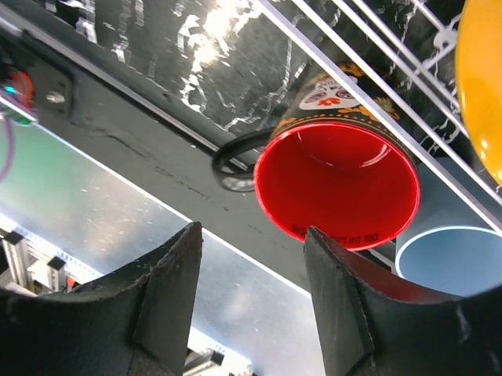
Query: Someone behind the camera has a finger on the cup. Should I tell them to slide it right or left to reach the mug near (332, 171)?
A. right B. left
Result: B.
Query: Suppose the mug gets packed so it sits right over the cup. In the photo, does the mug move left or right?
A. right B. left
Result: A.
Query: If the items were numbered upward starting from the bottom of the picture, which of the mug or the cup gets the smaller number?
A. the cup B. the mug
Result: A.
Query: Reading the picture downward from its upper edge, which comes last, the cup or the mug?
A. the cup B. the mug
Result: A.
